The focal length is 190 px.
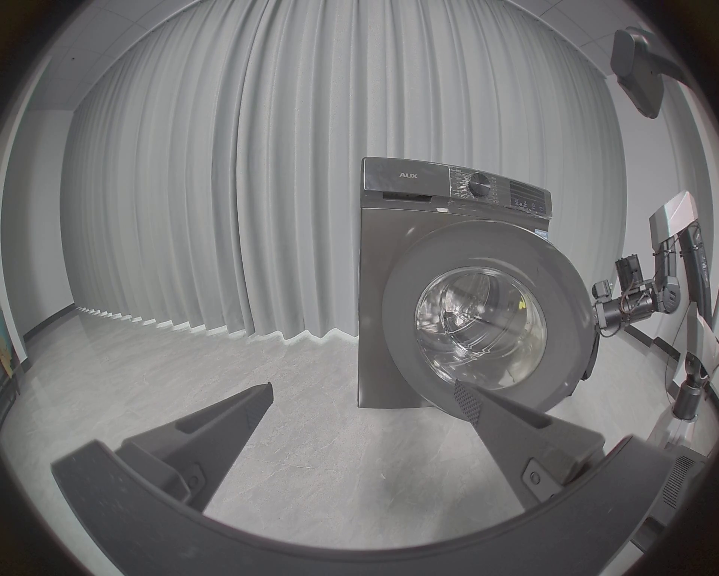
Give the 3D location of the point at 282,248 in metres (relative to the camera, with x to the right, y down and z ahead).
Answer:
(-0.403, -0.205, 0.975)

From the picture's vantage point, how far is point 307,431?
590 mm

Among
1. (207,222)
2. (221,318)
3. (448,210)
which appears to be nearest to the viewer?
(448,210)

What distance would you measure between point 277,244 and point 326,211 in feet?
1.005

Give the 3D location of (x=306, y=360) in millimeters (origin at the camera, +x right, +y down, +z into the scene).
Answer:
(-275, 382, 964)

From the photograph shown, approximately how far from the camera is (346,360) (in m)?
0.980

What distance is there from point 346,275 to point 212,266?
83.1 centimetres

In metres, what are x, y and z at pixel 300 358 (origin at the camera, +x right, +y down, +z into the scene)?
(-0.314, 0.378, 0.980)

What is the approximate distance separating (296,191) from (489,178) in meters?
0.845

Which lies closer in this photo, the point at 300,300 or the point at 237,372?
the point at 237,372

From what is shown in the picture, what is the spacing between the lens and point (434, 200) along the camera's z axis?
1.417 feet

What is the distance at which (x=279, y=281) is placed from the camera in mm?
1011

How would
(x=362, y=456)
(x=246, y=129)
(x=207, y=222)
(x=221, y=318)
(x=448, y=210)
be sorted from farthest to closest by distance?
1. (x=221, y=318)
2. (x=207, y=222)
3. (x=246, y=129)
4. (x=362, y=456)
5. (x=448, y=210)

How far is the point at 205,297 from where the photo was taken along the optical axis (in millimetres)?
1055

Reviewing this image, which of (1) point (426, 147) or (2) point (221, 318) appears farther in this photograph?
(2) point (221, 318)

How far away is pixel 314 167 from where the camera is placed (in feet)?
2.770

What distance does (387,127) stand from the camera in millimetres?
780

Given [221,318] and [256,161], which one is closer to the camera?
[256,161]

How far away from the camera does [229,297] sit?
1.052 m

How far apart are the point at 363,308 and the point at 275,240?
0.671m

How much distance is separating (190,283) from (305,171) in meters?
1.037

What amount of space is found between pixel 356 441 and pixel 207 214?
1.320 meters

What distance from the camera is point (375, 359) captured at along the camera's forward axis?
59.4cm
